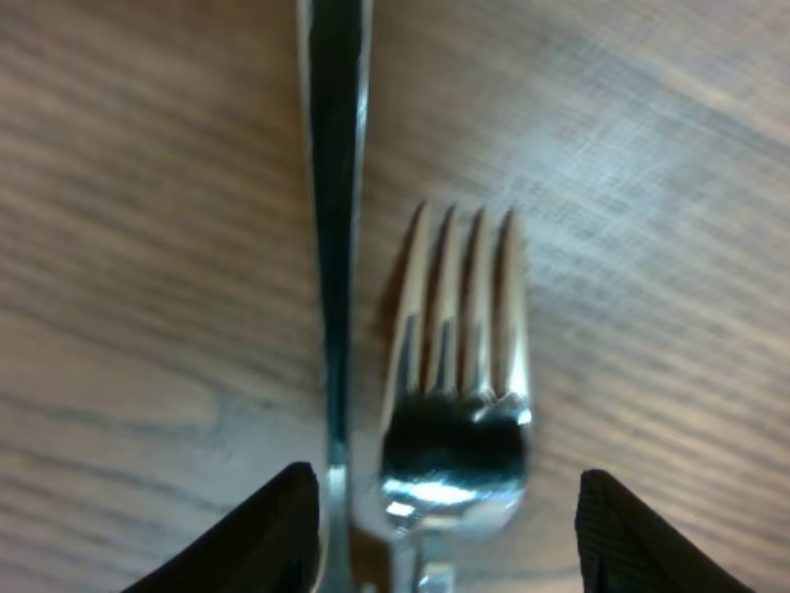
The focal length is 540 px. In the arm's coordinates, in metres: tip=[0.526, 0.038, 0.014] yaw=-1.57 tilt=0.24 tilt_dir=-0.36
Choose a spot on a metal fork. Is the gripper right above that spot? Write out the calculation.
Metal fork: at (458, 412)
Going straight down, the gripper lands at: (441, 451)
Gap right in the picture ~ 0.004 m
Gap up in the picture ~ 0.007 m
Picture right, in the arm's axes = (cos(yaw), sin(yaw)) = (cos(-1.57), sin(-1.57)) = (0.001, -1.000)
Picture up, in the arm's axes = (-sin(yaw), cos(yaw)) = (1.000, 0.001)
Move = gap right * picture right + gap up * picture up = 0.004 * (0.001, -1.000) + 0.007 * (1.000, 0.001) = (0.007, -0.004) m
New position = tip + move = (0.526, 0.038) + (0.007, -0.004) = (0.533, 0.034) m
Distance to move = sqrt(0.007**2 + (-0.004)**2) = 0.008 m
Lined up (within 0.02 m)? 0.008 < 0.02, so yes
